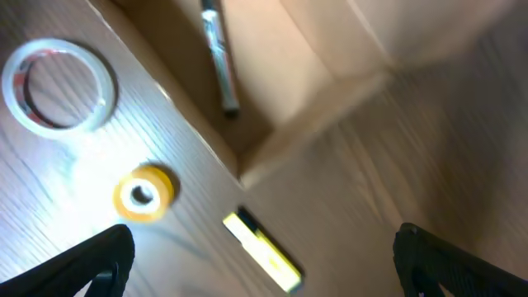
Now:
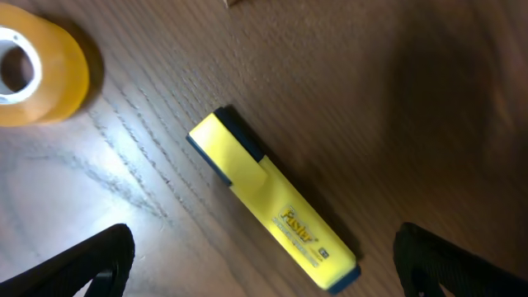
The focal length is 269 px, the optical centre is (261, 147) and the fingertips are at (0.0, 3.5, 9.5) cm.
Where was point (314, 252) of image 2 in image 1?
[282, 275]
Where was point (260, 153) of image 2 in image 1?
[255, 228]
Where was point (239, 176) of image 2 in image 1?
[246, 240]
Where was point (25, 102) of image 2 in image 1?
[152, 213]
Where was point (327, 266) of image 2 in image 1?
[289, 282]
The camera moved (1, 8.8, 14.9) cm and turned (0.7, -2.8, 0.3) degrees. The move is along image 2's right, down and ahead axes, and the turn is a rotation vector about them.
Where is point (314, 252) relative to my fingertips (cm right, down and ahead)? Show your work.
Same point in image 1: (282, 275)
Lens distortion: small
With the camera's turn undone = (282, 275) rotated by (-0.7, 2.8, -0.3) degrees = (296, 280)
Shift in y = 280 - 252 = 28 px
Pixels from centre = 280 - 147 = 133 px
Depth = (focal length * move down - pixels from centre * move ahead) / shift = (269 * 8.8 - 133 * 14.9) / 28 = (2367.2 - 1981.7) / 28 = 385.5 / 28 = 13.8 cm
Right of the camera = (x - centre x) * depth / focal length = (314 - 261) * 13.8 / 269 = 2.7 cm
Down from the camera = (y - centre y) * depth / focal length = (252 - 147) * 13.8 / 269 = 5.4 cm
Offset = (right, down, depth) - fingertips = (2.7, 5.4, 13.8) - (0.0, 3.5, 9.5) = (2.7, 1.9, 4.3) cm
Between the fingers? no
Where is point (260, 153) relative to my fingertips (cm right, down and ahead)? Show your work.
Same point in image 1: (255, 228)
Lens distortion: small
With the camera's turn undone = (255, 228) rotated by (-0.7, 2.8, -0.3) degrees = (269, 232)
Shift in y = 232 - 153 = 79 px
Pixels from centre = 232 - 147 = 85 px
Depth = (focal length * move down - pixels from centre * move ahead) / shift = (269 * 8.8 - 85 * 14.9) / 79 = (2367.2 - 1266.5) / 79 = 1100.7 / 79 = 13.9 cm
Right of the camera = (x - centre x) * depth / focal length = (260 - 261) * 13.9 / 269 = -0.1 cm
Down from the camera = (y - centre y) * depth / focal length = (153 - 147) * 13.9 / 269 = 0.3 cm
Offset = (right, down, depth) - fingertips = (-0.1, 0.3, 13.9) - (0.0, 3.5, 9.5) = (-0.1, -3.2, 4.4) cm
Between the fingers? no
